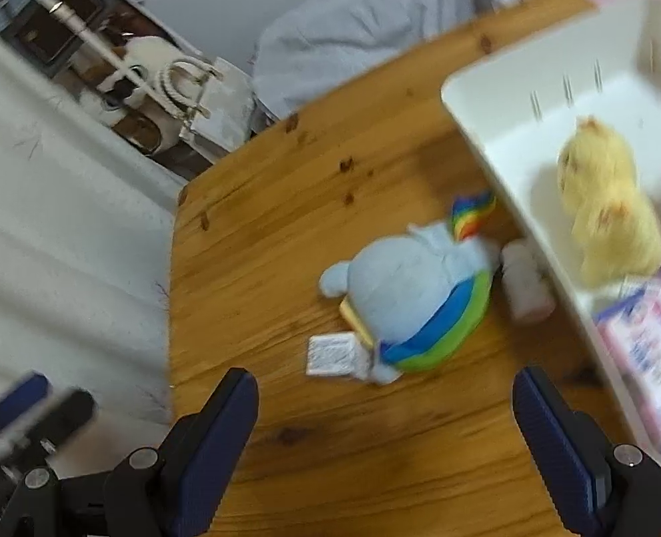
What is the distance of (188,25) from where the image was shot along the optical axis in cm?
93.3

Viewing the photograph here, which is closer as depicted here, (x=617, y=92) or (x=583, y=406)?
(x=583, y=406)

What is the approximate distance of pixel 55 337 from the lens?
44.9 centimetres

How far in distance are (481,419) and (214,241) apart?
1.268 feet

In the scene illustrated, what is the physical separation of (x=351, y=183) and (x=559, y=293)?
0.819 ft

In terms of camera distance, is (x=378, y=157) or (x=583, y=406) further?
(x=378, y=157)

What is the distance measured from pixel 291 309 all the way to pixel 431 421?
17.6 cm

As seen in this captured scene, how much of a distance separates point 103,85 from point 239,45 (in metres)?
0.472

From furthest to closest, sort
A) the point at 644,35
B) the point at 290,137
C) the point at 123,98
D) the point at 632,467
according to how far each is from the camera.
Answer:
the point at 123,98
the point at 290,137
the point at 644,35
the point at 632,467

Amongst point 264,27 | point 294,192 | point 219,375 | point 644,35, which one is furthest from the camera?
point 264,27

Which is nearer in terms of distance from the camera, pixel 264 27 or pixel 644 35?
pixel 644 35

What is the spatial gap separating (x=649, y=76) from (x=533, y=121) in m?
0.141

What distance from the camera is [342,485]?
0.297 metres

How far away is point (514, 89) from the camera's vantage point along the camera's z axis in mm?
305

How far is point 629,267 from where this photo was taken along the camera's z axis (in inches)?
8.03

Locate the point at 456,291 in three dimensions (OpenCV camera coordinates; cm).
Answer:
(8.3, 1.5, 26.2)

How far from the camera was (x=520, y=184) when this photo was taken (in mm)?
317

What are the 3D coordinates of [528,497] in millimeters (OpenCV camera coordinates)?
(127, 156, 221)

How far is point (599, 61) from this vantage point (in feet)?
0.927

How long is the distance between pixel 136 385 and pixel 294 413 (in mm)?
356

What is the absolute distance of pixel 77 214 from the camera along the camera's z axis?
514 mm

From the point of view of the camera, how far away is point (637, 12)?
0.778 feet

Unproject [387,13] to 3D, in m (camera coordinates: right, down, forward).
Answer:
(0.089, -0.466, 0.644)
